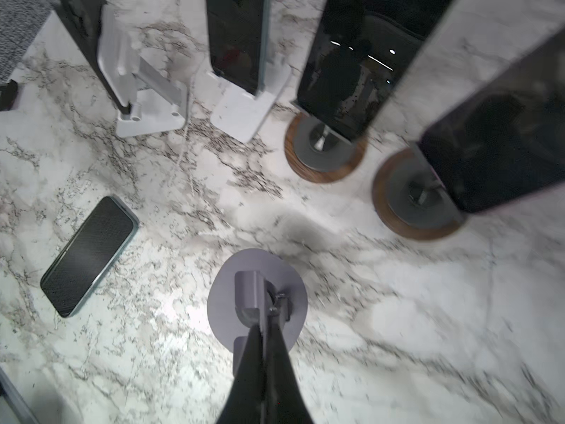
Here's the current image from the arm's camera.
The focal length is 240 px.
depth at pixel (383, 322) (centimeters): 24.8
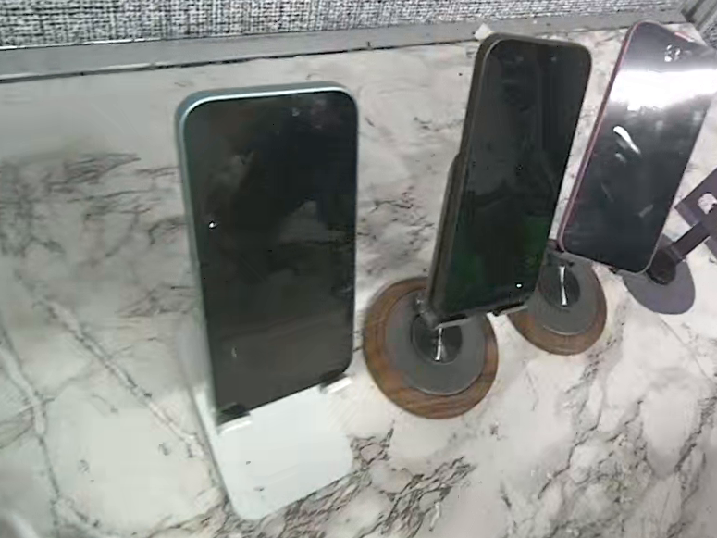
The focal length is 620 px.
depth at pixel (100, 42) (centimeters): 49.1
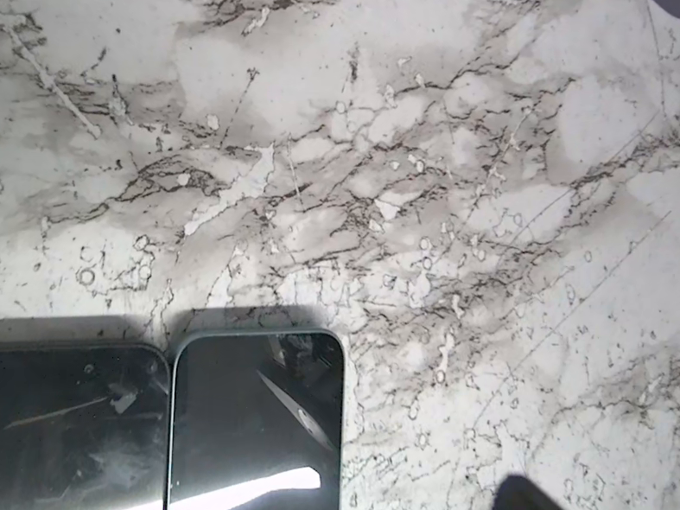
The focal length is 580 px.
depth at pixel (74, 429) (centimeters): 18.1
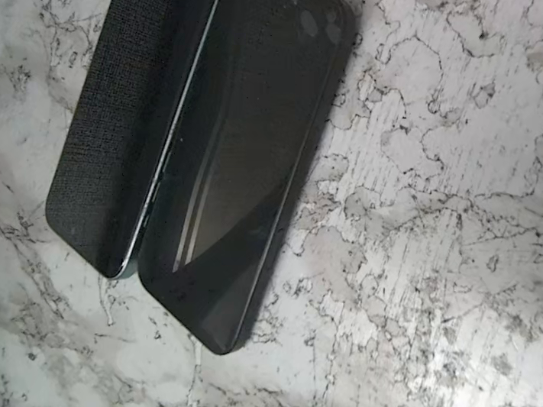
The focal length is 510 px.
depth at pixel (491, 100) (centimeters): 16.0
